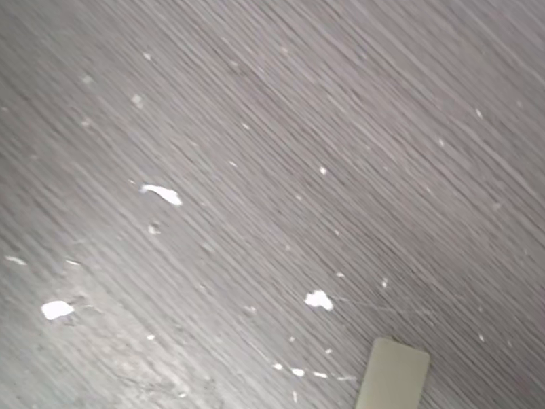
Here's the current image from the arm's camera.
[INFO] range the surface at (386, 342) to the surface at (354, 172): 66 millimeters
[INFO] distance between the surface at (116, 107) and the surface at (289, 143): 71 millimeters
[INFO] camera depth of the surface at (247, 217): 191 millimeters
